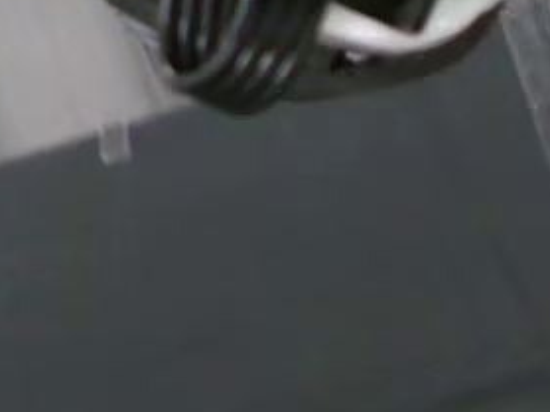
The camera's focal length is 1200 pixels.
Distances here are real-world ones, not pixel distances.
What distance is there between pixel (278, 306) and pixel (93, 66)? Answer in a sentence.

Measured point to point, pixel (278, 306) and pixel (93, 66) are 0.971 m apart.

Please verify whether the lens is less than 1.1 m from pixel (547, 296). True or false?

True

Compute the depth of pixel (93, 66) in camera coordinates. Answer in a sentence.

The z-distance from the camera to pixel (93, 66) is 1.514 m.

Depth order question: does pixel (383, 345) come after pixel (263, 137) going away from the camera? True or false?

False

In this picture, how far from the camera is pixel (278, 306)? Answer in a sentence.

The distance from the camera to pixel (278, 306) is 0.596 m.

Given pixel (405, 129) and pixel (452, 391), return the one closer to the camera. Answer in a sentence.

Of pixel (405, 129) and pixel (452, 391), the one in front from the camera's view is pixel (452, 391).

